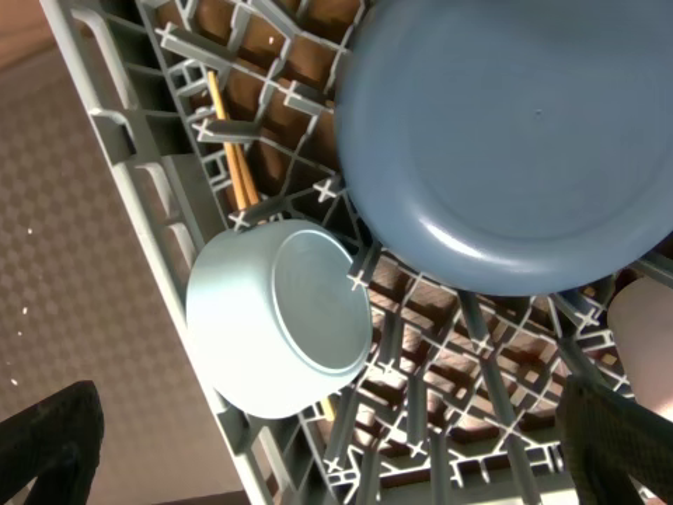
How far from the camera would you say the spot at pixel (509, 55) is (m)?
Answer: 0.205
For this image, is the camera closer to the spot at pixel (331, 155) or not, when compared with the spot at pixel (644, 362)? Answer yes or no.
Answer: No
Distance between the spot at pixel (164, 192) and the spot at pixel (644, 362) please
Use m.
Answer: 0.290
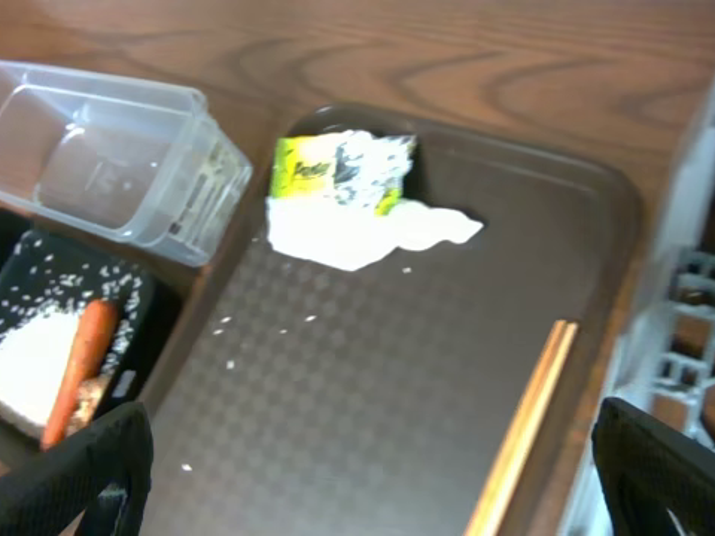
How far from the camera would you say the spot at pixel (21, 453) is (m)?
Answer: 0.428
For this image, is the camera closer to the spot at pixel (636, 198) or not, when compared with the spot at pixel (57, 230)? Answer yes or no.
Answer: Yes
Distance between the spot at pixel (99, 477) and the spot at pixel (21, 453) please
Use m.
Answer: 0.442
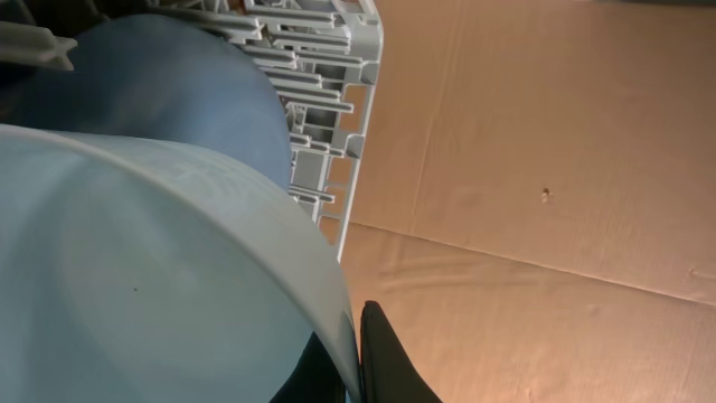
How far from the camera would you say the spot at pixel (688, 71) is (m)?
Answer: 0.519
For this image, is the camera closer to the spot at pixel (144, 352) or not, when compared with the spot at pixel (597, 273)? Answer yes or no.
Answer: Yes
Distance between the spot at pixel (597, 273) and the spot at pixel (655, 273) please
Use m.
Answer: 0.075
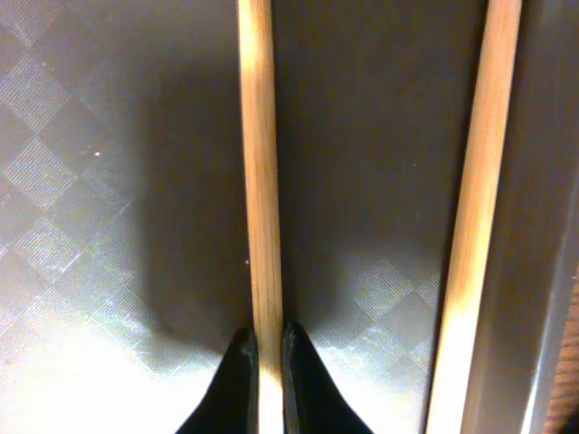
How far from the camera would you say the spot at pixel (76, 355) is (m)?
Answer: 0.095
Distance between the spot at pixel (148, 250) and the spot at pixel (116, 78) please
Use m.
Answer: 0.039
